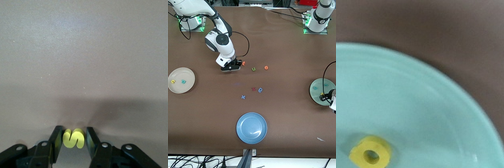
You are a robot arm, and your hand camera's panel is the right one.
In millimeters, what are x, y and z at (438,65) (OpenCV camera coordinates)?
(11, -11, 193)

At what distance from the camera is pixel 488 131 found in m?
0.185

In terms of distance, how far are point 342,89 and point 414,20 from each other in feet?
0.203

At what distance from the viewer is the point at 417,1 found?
0.178 meters

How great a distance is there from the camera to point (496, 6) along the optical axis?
0.179m

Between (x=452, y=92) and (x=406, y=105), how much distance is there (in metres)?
0.033

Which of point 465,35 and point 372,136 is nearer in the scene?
point 465,35

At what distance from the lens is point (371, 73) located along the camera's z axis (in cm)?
18.6

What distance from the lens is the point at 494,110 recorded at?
204 mm

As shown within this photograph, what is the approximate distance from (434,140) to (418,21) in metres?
0.078

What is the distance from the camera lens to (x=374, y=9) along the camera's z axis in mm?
181

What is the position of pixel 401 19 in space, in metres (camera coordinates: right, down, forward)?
(-0.011, -0.038, 0.183)

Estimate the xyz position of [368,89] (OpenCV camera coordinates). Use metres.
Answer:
(-0.033, 0.003, 0.193)

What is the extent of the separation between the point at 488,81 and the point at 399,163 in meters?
0.082

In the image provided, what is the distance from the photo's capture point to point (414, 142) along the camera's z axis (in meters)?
0.208

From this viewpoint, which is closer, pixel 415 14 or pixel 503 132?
pixel 415 14

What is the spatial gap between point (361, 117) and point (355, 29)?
0.057m

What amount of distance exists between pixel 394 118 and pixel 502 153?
0.068 m

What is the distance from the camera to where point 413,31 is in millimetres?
185

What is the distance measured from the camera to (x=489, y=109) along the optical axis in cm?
20.4
